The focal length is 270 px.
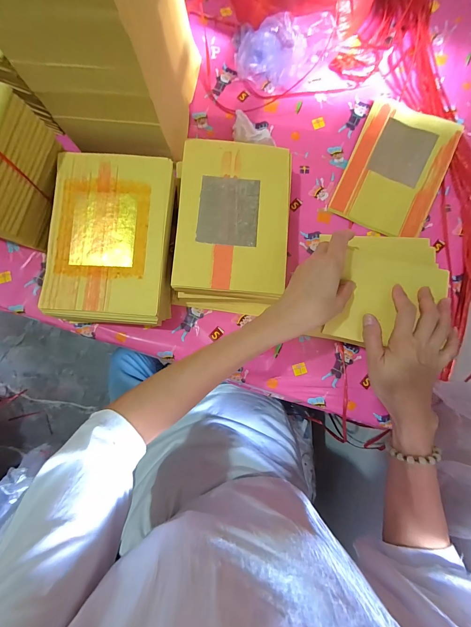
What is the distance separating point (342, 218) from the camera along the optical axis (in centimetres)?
46.1

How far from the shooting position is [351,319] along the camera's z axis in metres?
0.363

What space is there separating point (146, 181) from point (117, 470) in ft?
1.208

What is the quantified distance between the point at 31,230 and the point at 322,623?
0.544 metres

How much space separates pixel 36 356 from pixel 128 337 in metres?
0.996

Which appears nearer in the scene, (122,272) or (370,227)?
(122,272)

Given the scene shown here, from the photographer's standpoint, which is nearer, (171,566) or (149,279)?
(171,566)

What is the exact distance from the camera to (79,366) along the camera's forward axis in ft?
3.774

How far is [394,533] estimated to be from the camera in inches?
12.79

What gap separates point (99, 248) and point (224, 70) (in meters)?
0.407

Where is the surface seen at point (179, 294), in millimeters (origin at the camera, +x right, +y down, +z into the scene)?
(-84, -30, 412)

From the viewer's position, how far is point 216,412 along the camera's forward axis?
0.535m

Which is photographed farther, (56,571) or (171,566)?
(171,566)

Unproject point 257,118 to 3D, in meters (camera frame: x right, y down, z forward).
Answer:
(0.040, -0.347, 0.483)

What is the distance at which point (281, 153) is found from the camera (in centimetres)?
41.1

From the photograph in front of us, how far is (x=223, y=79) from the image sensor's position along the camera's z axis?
49.3cm

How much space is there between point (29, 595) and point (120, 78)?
19.26 inches

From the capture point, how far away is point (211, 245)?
1.282 ft

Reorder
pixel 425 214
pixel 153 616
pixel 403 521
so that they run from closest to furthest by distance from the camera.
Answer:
1. pixel 153 616
2. pixel 403 521
3. pixel 425 214

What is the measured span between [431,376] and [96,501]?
37.7cm

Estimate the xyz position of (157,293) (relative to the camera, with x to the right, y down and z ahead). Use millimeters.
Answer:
(-108, -28, 375)

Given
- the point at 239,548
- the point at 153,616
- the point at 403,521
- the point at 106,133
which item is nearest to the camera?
the point at 153,616

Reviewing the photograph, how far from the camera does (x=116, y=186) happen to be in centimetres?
39.4
